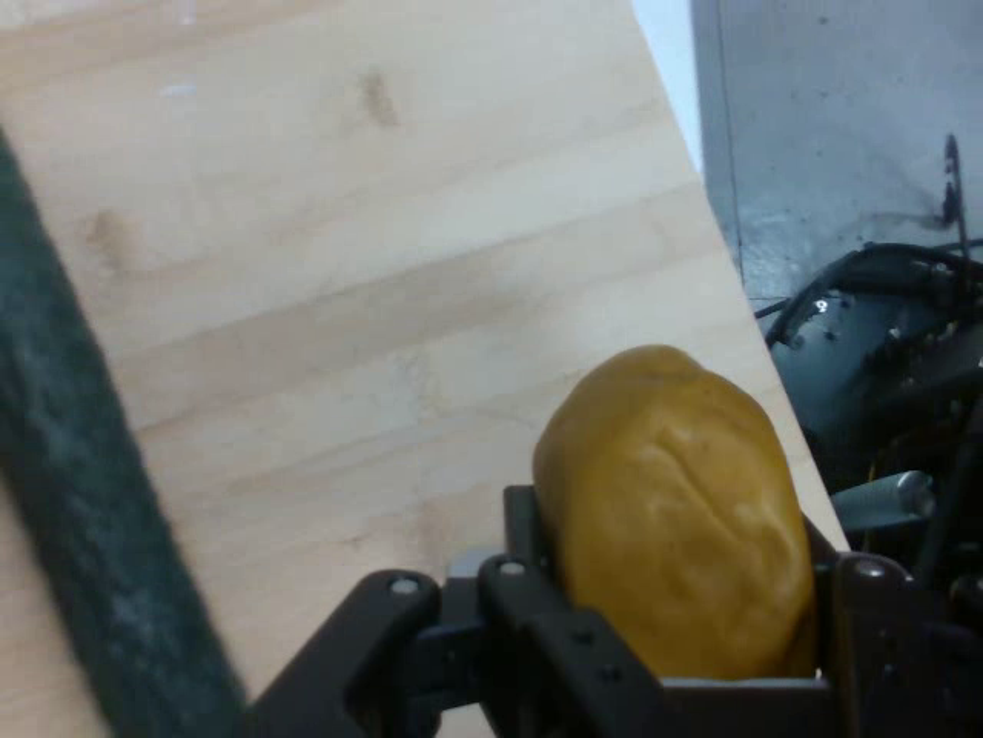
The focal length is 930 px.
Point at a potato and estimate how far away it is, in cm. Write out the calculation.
Position in the image: (675, 508)
Edges: (555, 553), (795, 493)
Size in the image = √((795 - 555)² + (553 - 493)²) = 247 px
Real size ≈ 3.9 cm
Distance from the camera = focal length × real size / size in the image = 930 × 3.9 / 247 = 14.7 cm
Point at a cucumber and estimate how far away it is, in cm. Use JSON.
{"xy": [85, 508], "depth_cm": 24.4}
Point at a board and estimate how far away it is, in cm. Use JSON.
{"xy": [384, 308], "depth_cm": 28.7}
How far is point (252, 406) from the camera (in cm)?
28.0
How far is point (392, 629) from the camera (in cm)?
12.2
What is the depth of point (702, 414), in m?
0.148
